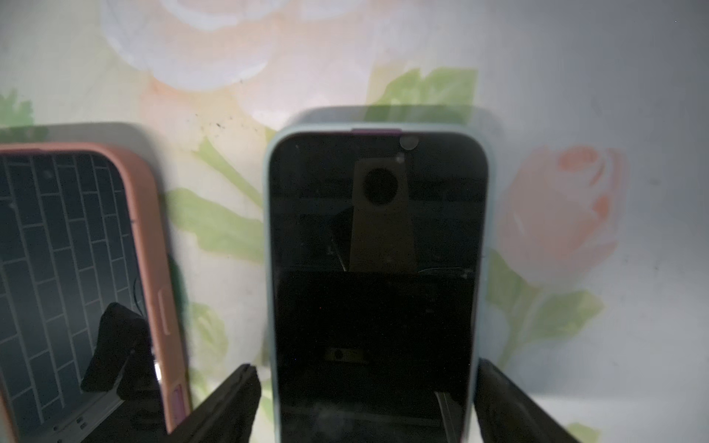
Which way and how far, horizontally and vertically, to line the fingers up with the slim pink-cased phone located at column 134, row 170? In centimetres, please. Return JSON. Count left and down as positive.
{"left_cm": 7.6, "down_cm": -6.7}
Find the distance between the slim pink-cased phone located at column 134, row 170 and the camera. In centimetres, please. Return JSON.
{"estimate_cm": 8.4}
